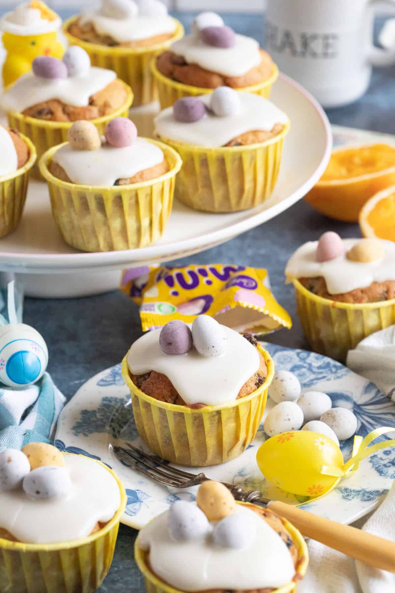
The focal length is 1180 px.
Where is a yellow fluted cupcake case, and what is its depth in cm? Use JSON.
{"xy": [199, 424], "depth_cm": 57.4}
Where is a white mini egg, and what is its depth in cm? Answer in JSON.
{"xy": [47, 483], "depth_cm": 50.3}
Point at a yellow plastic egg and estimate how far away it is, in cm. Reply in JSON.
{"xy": [300, 462], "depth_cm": 56.2}
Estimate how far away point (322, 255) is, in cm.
67.3
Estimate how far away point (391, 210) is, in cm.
77.1
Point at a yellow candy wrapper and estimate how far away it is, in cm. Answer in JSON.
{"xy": [205, 296], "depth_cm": 70.4}
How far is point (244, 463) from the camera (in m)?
0.596
